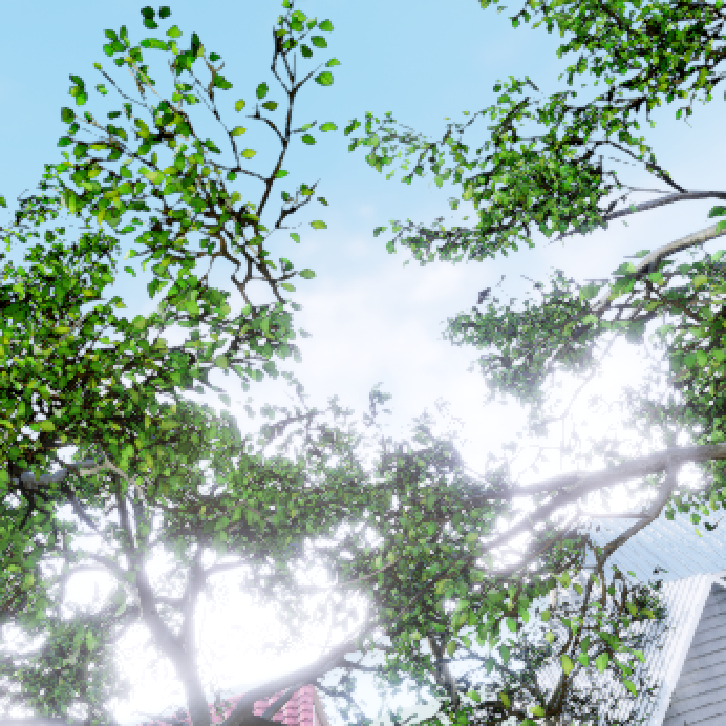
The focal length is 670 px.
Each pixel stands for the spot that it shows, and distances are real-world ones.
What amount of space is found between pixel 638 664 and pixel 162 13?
21385 mm

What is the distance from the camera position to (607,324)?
185 inches

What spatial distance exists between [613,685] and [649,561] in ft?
24.0

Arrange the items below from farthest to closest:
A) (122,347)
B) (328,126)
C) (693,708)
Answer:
(693,708) > (328,126) > (122,347)

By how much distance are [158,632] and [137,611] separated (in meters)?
1.92

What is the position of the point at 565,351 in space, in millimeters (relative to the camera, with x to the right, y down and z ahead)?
(3418, -293, 11434)

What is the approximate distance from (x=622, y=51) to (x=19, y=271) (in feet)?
25.2

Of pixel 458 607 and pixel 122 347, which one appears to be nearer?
pixel 122 347

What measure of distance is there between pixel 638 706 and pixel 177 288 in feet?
61.9

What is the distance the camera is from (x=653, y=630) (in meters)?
20.6

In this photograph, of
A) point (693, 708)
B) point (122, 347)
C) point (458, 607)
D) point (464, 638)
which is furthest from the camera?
point (693, 708)

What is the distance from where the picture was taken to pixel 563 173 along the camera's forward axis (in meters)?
7.48

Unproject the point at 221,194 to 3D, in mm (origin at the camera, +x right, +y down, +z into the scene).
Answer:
(-1204, -1469, 5544)

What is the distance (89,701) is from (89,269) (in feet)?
24.0

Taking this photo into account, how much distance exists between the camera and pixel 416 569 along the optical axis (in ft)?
30.8

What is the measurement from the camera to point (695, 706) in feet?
58.5

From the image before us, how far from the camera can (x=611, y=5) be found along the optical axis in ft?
23.0

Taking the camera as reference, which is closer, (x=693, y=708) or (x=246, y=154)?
(x=246, y=154)

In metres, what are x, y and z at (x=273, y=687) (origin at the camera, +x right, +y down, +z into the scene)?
(-1.00, 3.52, 7.98)

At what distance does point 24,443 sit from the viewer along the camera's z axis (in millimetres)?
6458

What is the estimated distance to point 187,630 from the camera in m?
15.2

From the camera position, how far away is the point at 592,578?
21.6 ft
